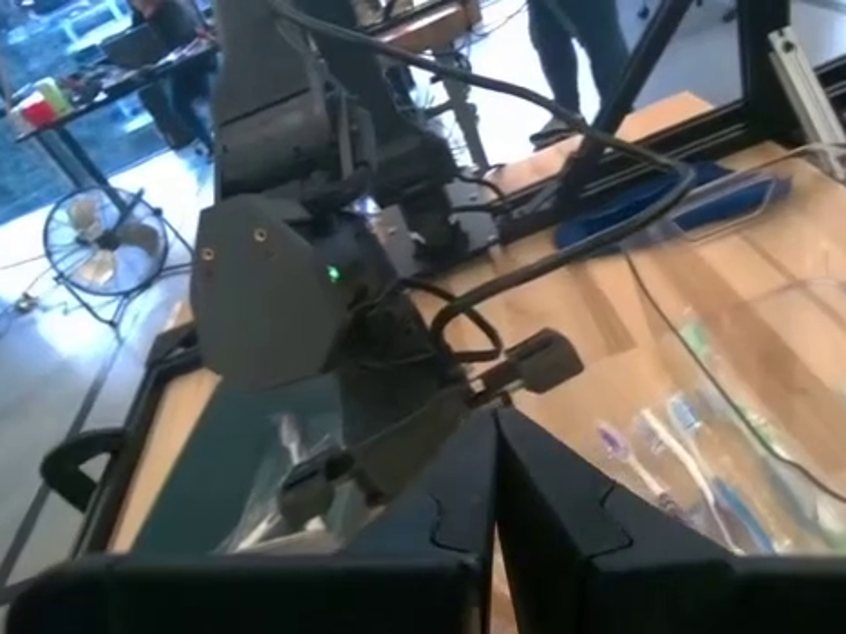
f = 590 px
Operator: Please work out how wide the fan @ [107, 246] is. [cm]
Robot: 65.8
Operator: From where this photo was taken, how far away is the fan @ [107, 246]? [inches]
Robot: 121.7
